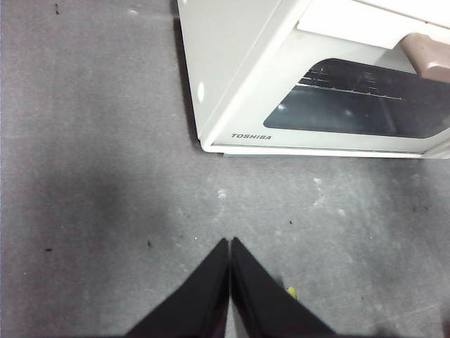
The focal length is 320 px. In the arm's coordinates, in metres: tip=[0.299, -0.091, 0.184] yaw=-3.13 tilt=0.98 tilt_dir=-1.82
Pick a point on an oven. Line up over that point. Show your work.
Oven: pixel (239, 78)
Spot straight below the gripper: (159, 312)
Error right in the image ≈ 0.018 m
Error up in the image ≈ 0.132 m
Image right, in the arm's axes = (cos(yaw), sin(yaw)) = (cos(-3.13), sin(-3.13)) = (-1.000, -0.012)
Image up, in the arm's axes = (-sin(yaw), cos(yaw)) = (0.012, -1.000)
Move = error right × image right + error up × image up = 0.018 × (-1.000, -0.012) + 0.132 × (0.012, -1.000) = (-0.016, -0.132) m
New position = tip + move = (0.299, -0.091) + (-0.016, -0.132) = (0.283, -0.223) m
Distance to move = √((-0.016)² + (-0.132)²) = 0.133 m
Lined up already (within 0.02 m)? 0.133 ≥ 0.02, so no
